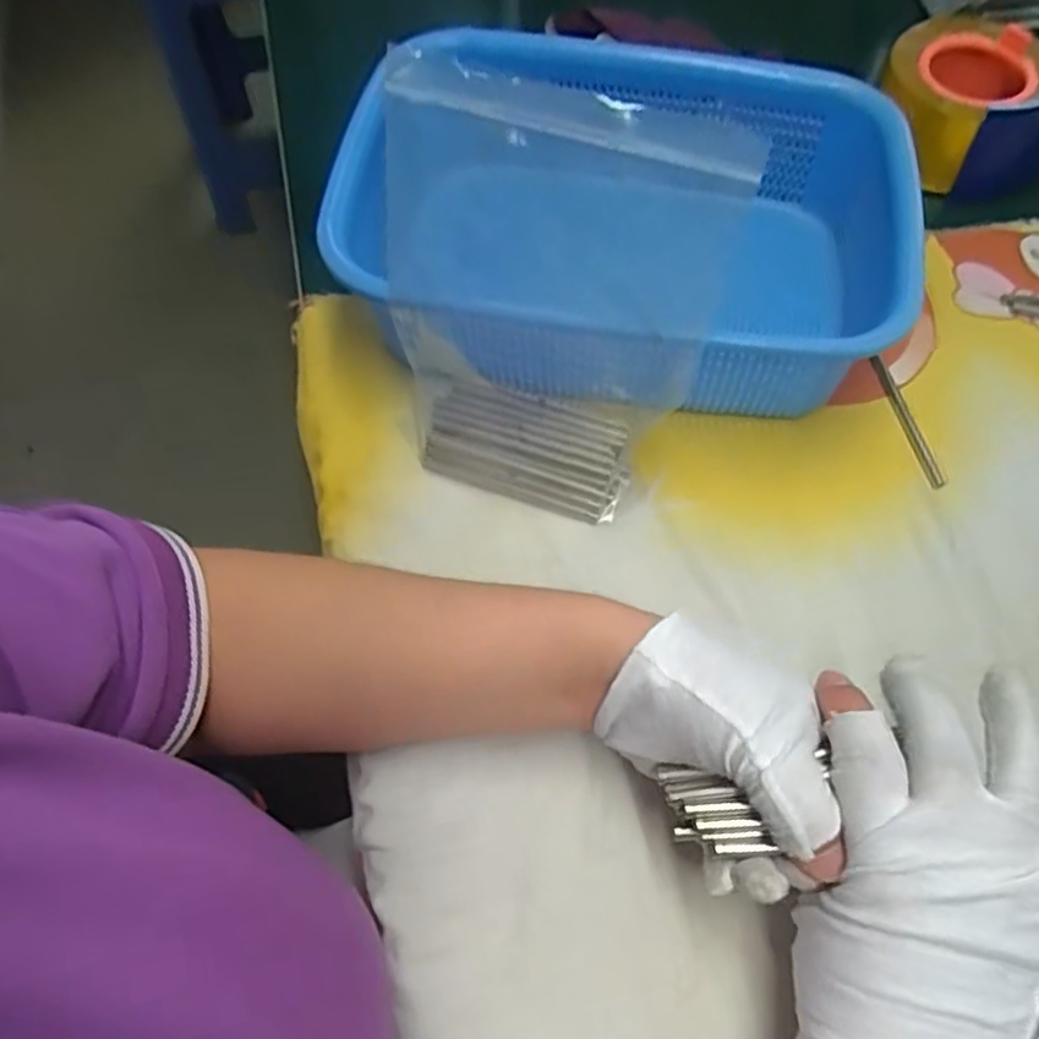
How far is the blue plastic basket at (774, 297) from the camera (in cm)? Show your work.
Edges: (326, 182), (925, 267)
Real span ~ 32.4 cm
Span in the image = sqrt((925 - 326)**2 + (267 - 182)**2) = 605 px
Focal length ~ 750 px
Depth = focal length * real span / span in the image = 750 * 32.4 / 605 = 40.2 cm
